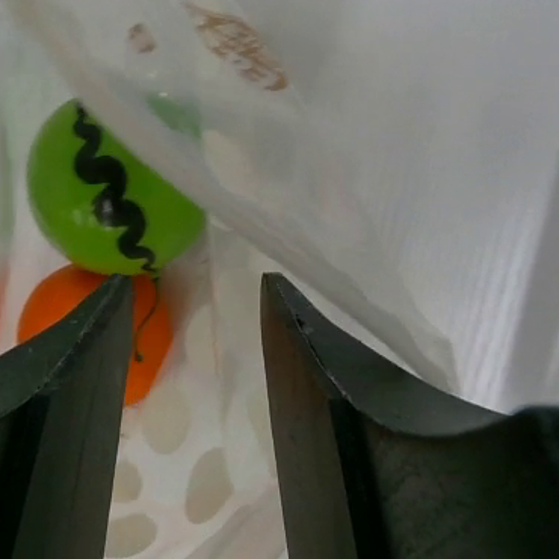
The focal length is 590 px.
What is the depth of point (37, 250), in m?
0.329
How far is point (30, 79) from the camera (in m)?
0.326
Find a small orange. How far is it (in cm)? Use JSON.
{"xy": [64, 289], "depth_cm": 26.3}
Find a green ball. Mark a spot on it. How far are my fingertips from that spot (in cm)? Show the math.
Where the fingertips would meet: at (195, 283), depth ≈ 14.9 cm
Green ball: at (105, 209), depth ≈ 23.3 cm
Ahead = object depth - fingertip depth = 23.3 - 14.9 = 8.4 cm
Right of the fingertips ≈ -3.7 cm
Down from the fingertips ≈ -1.8 cm
Total distance = sqrt(ahead^2 + right^2 + down^2) = sqrt(8.4^2 + (-3.7)^2 + (-1.8)^2) = 9.4 cm
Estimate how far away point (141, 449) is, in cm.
31.6
